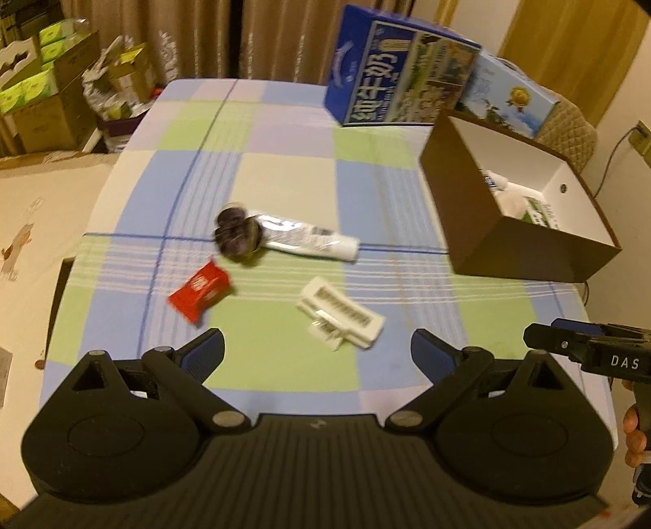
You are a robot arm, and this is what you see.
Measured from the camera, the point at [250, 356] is 11.0 inches away.
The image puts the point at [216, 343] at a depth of 4.8 inches.
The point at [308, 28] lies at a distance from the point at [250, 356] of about 57.1 inches.
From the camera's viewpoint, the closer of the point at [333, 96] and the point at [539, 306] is the point at [539, 306].
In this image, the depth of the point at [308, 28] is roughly 44.5 inches.
